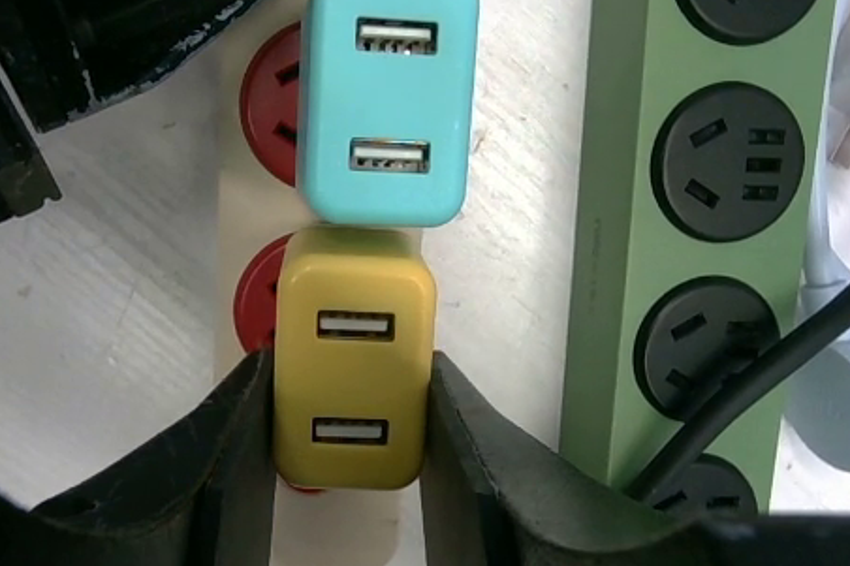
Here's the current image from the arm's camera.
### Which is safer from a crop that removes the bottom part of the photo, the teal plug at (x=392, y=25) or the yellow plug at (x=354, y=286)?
The teal plug.

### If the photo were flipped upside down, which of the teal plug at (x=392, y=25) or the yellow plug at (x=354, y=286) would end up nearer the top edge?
The yellow plug.

